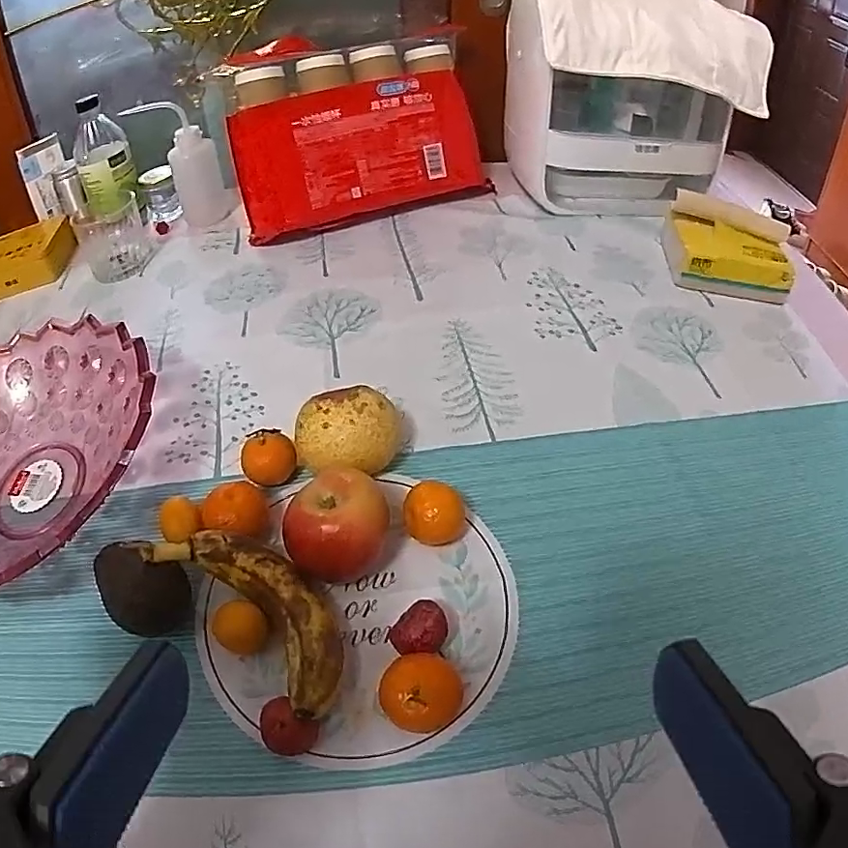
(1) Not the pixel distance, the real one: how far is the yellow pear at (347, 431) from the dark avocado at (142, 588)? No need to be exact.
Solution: ~16 cm
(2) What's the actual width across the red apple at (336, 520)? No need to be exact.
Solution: ~7 cm
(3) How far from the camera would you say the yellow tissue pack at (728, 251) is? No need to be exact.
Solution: ~52 cm
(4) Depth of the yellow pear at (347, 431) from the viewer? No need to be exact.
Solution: ~38 cm
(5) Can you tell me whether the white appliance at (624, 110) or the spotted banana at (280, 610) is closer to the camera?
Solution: the spotted banana
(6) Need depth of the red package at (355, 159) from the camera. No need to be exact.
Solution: ~58 cm
